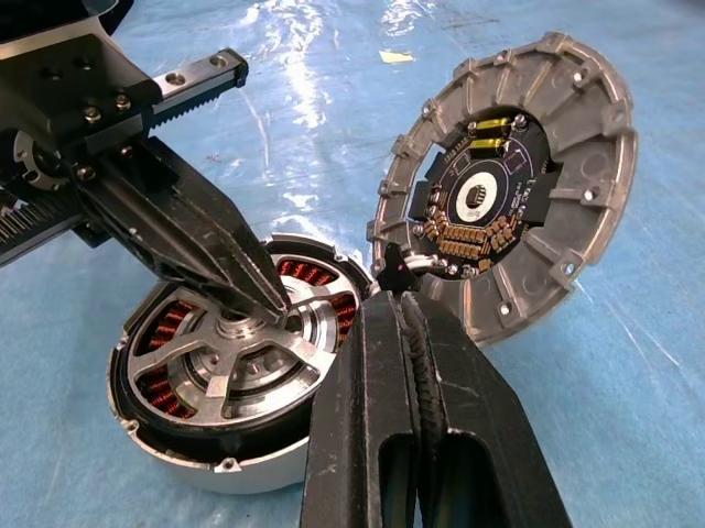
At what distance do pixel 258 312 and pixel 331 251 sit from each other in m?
0.05

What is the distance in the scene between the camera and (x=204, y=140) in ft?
0.98

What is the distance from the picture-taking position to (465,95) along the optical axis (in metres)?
0.14

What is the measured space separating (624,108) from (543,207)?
1.11 inches

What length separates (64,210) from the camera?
133 mm

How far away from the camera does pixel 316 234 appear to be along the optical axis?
22.6cm

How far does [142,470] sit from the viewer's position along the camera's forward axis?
156mm

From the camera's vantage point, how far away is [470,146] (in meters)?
0.15

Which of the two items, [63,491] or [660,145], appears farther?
[660,145]

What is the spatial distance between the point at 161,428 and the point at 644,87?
34.7cm

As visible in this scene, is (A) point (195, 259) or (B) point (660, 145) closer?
(A) point (195, 259)

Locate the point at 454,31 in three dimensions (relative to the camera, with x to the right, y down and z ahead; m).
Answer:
(0.094, -0.209, 0.378)

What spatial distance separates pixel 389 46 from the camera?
0.37m

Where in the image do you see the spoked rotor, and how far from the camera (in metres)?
(225, 358), 0.141 metres

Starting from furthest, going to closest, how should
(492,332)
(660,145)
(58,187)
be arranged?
(660,145) → (58,187) → (492,332)

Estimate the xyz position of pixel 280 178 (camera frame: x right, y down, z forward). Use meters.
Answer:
(-0.040, -0.054, 0.262)

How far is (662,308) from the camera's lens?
0.580ft

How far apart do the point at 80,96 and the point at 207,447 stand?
104 millimetres
